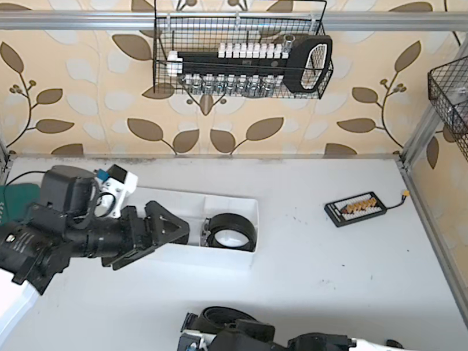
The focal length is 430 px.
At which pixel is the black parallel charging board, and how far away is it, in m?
(359, 208), 1.091 m
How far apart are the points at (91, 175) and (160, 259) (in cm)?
33.5
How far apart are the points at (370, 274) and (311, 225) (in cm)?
18.0
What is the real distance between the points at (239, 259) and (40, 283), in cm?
56.6
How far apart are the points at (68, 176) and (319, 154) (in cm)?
93.5
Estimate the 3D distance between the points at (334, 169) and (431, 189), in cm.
27.3
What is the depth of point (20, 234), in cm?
49.0
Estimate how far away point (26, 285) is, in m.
0.46
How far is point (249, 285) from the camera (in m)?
0.97
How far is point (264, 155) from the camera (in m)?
1.24
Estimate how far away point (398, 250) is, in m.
1.03
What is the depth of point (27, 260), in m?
0.47
